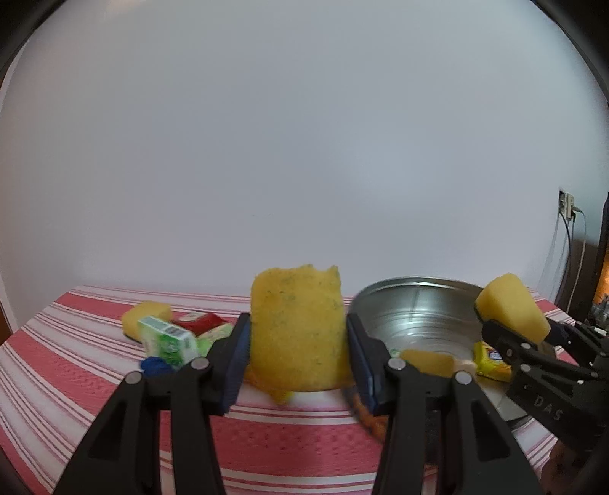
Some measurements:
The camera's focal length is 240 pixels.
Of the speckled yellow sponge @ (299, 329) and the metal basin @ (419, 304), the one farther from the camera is the metal basin.
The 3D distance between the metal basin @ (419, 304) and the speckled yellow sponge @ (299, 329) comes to 11 inches.
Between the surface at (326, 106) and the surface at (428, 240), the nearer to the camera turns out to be the surface at (326, 106).
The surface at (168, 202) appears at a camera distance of 15 inches.
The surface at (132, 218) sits 15 inches from the camera.
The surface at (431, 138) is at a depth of 13 inches.
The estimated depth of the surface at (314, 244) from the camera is 16 inches.
